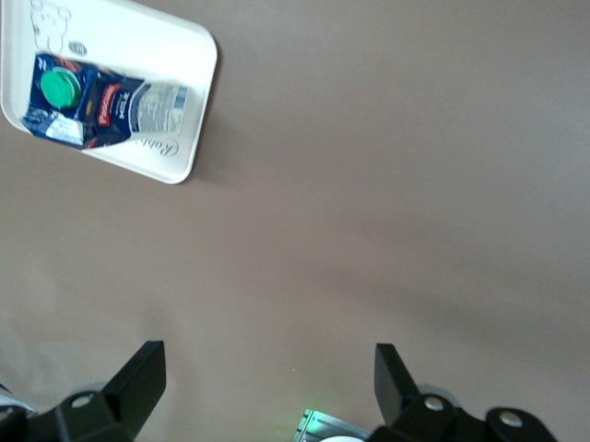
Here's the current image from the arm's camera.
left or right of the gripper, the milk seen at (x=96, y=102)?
left
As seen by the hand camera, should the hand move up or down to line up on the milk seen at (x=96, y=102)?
up
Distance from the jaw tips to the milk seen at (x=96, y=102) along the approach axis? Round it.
20 cm
